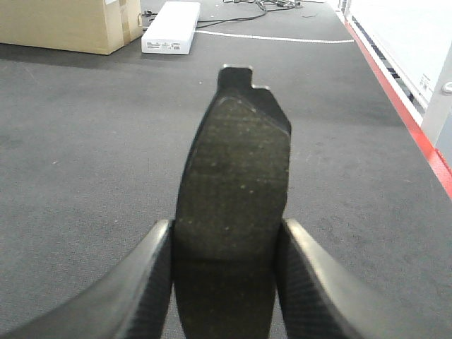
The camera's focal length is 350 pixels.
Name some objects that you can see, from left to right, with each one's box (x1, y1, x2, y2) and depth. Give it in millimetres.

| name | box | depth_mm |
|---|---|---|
| cardboard box | [0, 0, 142, 54] | 970 |
| white box | [141, 1, 201, 54] | 1085 |

